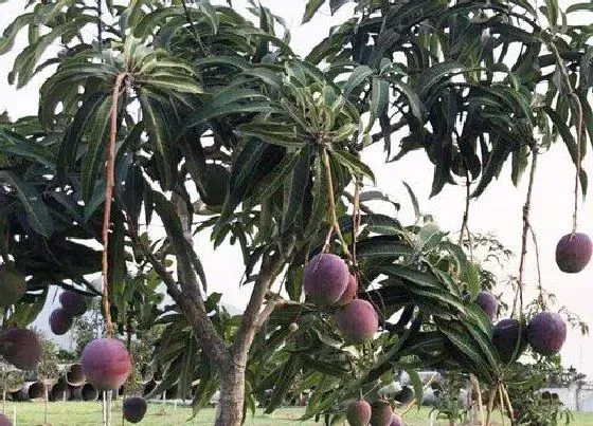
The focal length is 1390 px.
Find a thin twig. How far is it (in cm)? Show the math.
Pixel: (108, 198)
Opposite edges: (106, 333), (121, 73)
Apparent span = √((121 − 106)² + (333 − 73)²) = 260 px
True span ≈ 46.2 cm
Distance from the camera = focal length × true span / apparent span = 1390 × 46.2 / 260 = 247.0 cm
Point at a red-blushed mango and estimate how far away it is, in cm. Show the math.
Pixel: (325, 278)
Opposite edges: (319, 303), (331, 254)
Apparent span = √((331 − 319)² + (303 − 254)²) = 50 px
True span ≈ 10.4 cm
Distance from the camera = focal length × true span / apparent span = 1390 × 10.4 / 50 = 289.1 cm
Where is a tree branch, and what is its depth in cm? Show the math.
Pixel: (189, 304)
Opposite edges: (129, 221), (228, 365)
Apparent span = √((228 − 129)² + (365 − 221)²) = 175 px
True span ≈ 45.3 cm
Distance from the camera = focal length × true span / apparent span = 1390 × 45.3 / 175 = 359.8 cm
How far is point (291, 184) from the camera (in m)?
3.046
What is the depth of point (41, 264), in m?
3.398
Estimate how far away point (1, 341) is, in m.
3.328
